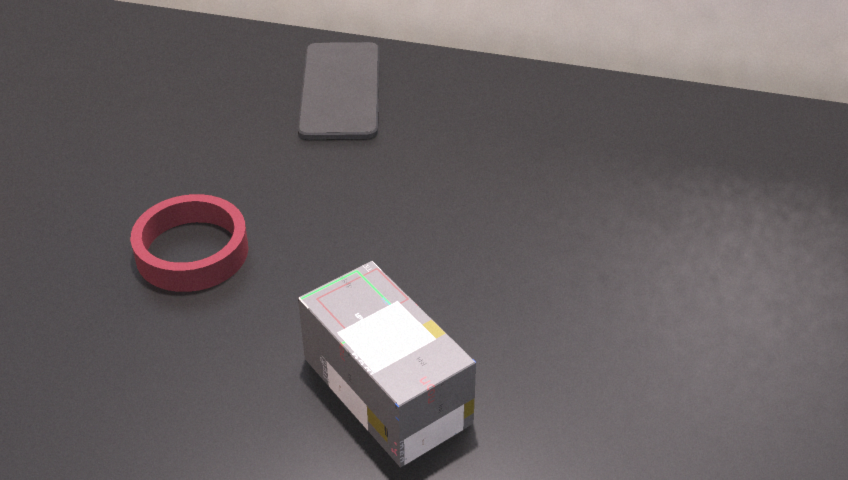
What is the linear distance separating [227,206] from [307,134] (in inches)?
5.37

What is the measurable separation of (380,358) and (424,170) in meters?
0.297

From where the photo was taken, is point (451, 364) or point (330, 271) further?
point (330, 271)

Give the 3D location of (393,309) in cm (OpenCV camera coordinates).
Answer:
(-2.2, 5.0, 81.2)

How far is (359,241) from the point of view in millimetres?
965

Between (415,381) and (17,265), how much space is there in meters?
0.386

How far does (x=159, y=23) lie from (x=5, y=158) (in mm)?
254

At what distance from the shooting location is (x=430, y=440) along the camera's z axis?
2.615ft

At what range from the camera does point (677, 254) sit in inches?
37.50

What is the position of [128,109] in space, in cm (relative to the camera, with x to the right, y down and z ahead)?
(-28.8, -12.7, 110.6)

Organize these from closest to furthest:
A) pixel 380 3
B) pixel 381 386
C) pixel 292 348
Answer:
pixel 381 386 < pixel 292 348 < pixel 380 3

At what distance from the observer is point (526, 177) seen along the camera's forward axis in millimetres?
1028

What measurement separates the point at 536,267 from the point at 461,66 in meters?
0.300

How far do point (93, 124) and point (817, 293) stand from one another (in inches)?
26.58

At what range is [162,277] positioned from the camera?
91.5cm

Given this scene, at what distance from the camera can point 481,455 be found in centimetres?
80.1

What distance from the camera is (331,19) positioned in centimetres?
129.5

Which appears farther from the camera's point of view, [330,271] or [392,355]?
[330,271]

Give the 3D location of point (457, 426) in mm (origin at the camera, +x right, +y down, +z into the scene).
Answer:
(24, 133, 809)

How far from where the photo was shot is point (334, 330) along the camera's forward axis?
0.798m

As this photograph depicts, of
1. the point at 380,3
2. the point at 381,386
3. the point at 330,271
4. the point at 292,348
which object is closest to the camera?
the point at 381,386

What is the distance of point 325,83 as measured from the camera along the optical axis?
1.123 meters

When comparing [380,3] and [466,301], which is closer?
[466,301]
